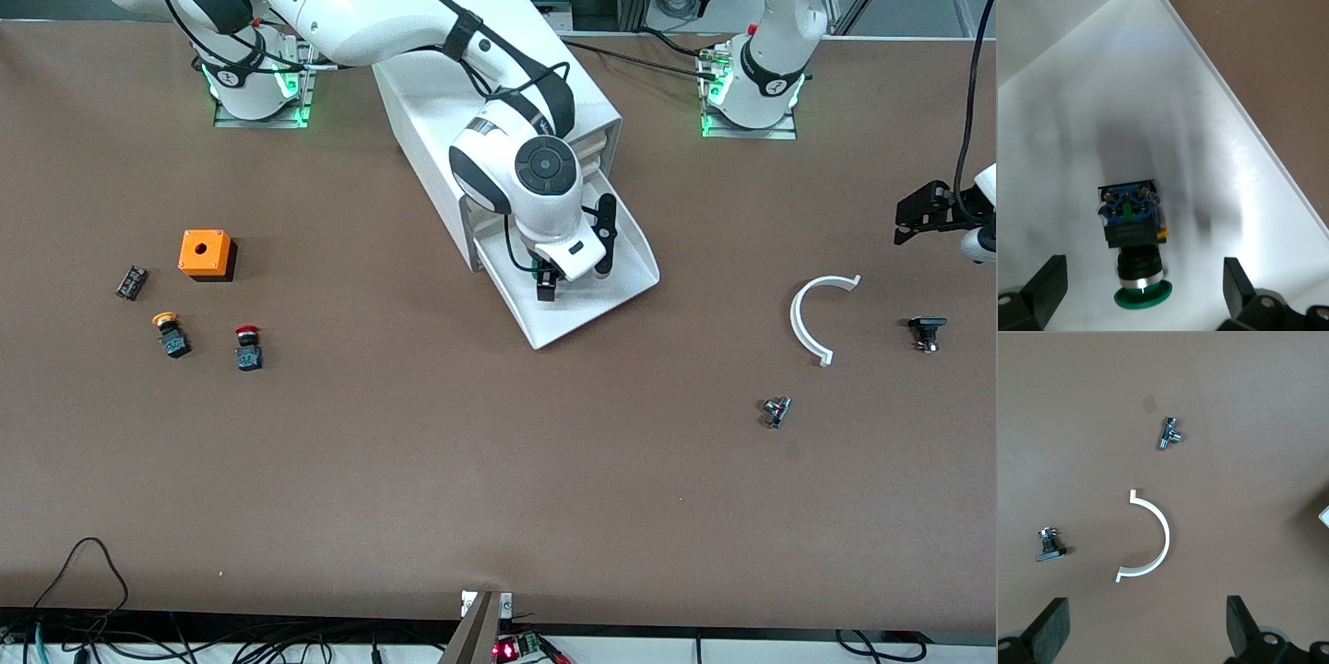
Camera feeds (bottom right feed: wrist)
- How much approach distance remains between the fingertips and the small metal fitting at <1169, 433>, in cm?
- 35.7 cm
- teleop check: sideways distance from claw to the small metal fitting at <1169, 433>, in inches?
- Right by 0.6 in
